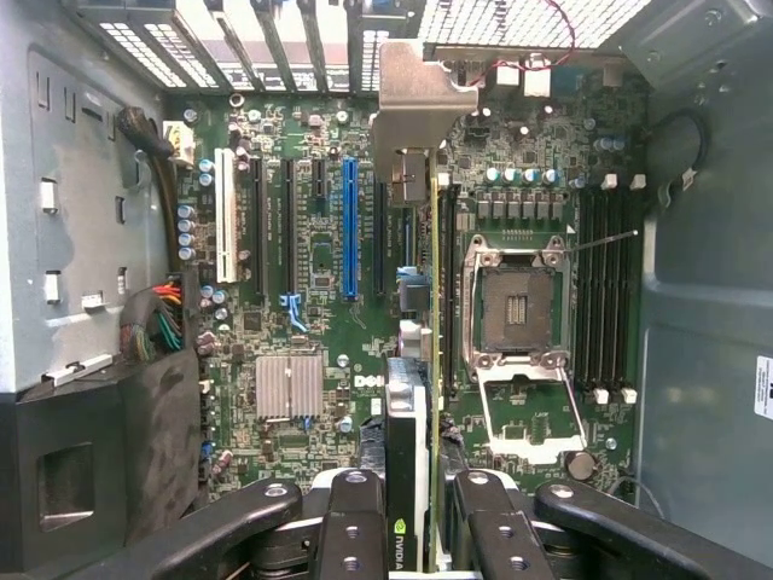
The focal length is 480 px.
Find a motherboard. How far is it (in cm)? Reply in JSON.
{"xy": [304, 253], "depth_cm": 32.3}
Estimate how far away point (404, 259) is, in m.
0.326
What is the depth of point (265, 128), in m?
0.316
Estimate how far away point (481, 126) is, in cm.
32.2
